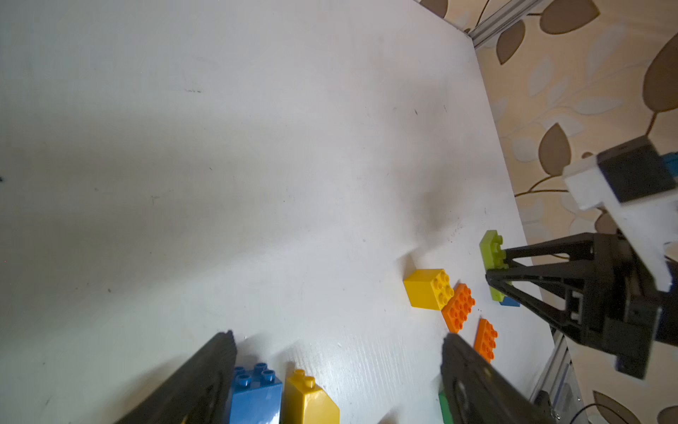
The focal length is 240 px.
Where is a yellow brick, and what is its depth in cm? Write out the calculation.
Position in the image: (427, 284)
Endpoints: (406, 290), (452, 289)
Size in pixels = √((452 − 406)² + (290 − 289)²) = 46 px
Physical size ≈ 5.4 cm
Depth = focal length × physical size / size in pixels = 240 × 5.4 / 46 = 28.2 cm
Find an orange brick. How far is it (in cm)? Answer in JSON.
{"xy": [455, 311], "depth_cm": 31.4}
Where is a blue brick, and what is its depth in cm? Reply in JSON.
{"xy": [255, 393], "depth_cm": 14.4}
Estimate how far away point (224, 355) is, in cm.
8.7
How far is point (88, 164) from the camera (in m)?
0.143
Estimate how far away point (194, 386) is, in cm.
7.0
